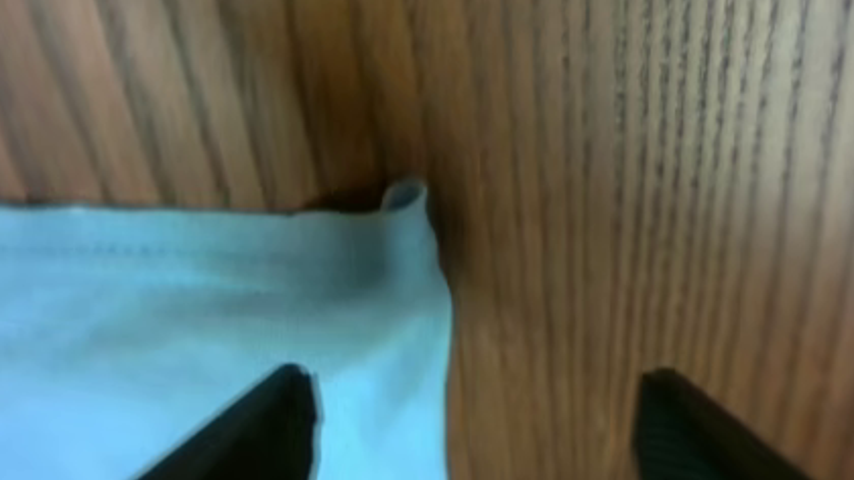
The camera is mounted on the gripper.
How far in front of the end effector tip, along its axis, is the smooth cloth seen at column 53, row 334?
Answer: Something like 36 mm.
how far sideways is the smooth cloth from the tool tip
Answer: It's 87 mm to the left.
